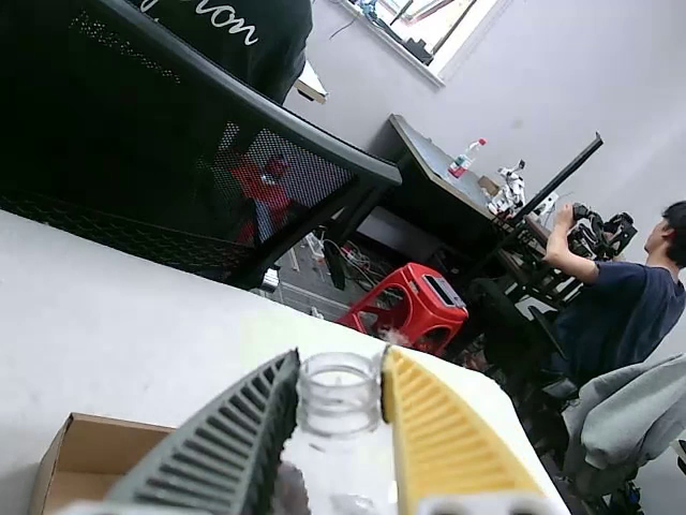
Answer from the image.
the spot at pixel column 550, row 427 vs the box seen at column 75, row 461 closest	box seen at column 75, row 461
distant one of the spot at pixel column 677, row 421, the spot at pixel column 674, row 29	spot at pixel column 674, row 29
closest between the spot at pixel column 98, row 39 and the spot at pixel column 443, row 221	spot at pixel column 98, row 39
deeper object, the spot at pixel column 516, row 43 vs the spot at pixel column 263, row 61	spot at pixel column 516, row 43
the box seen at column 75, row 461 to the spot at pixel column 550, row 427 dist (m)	1.68
